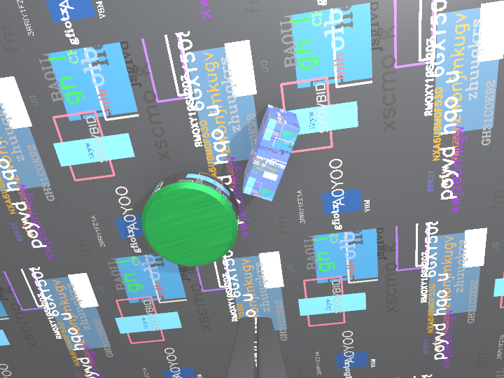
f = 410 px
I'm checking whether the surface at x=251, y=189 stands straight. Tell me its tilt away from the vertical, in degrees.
90°
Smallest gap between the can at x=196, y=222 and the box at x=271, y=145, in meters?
0.020m
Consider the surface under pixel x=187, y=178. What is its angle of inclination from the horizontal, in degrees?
90°
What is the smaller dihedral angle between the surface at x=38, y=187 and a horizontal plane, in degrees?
0°
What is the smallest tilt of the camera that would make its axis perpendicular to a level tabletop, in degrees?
24°
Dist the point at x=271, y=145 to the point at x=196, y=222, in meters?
0.099m
